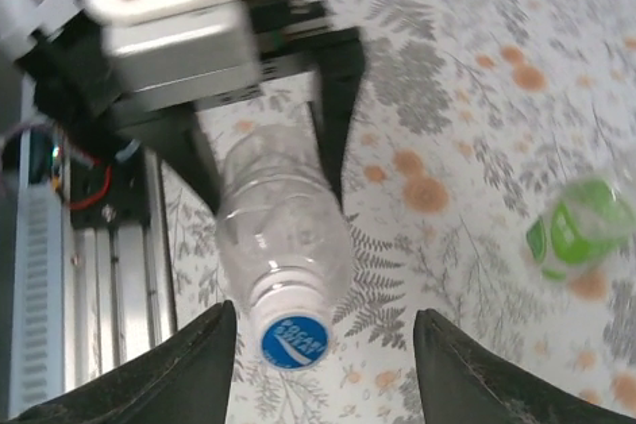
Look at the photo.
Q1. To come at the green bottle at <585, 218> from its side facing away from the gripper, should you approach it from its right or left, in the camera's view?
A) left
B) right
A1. B)

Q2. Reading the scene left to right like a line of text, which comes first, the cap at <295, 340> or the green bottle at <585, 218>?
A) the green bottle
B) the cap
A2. B)

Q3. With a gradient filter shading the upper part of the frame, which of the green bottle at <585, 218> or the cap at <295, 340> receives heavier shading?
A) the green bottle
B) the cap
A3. A)

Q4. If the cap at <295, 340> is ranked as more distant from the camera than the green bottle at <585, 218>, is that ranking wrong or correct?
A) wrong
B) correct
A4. A)

